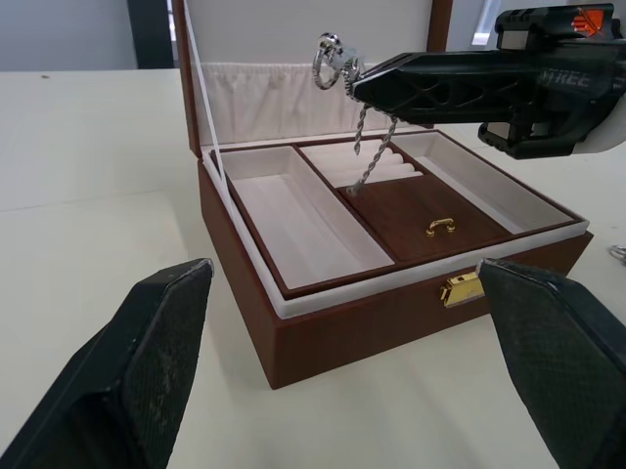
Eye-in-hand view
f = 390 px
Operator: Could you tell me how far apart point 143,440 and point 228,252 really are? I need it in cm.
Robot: 18.0
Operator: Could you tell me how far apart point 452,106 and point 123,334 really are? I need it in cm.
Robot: 15.0
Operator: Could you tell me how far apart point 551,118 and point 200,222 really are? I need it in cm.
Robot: 25.2
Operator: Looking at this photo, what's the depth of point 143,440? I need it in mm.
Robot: 60
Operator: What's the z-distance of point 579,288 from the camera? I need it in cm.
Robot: 7.2
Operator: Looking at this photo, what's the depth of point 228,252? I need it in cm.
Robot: 23.7
